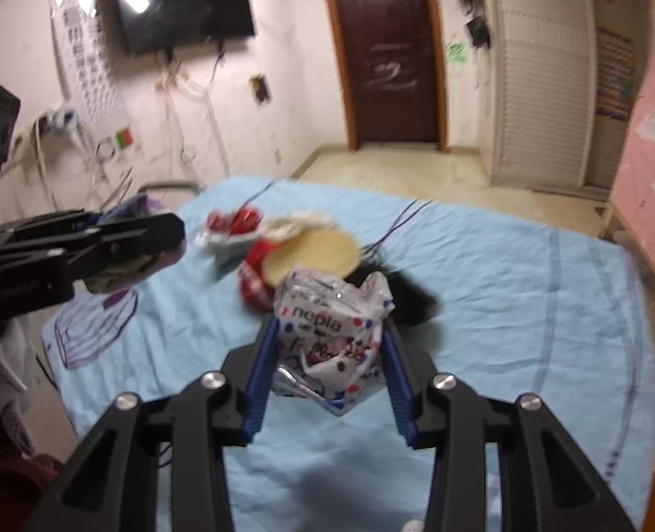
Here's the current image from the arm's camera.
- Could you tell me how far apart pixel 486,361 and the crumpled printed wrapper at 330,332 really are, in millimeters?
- Approximately 124 mm
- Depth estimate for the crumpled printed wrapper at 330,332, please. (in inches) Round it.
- Approximately 4 in
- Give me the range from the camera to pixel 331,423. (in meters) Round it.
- Approximately 0.15 m
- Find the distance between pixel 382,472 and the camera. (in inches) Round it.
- Approximately 5 in
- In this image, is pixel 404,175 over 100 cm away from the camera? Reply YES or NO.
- YES
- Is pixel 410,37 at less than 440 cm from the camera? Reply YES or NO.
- YES
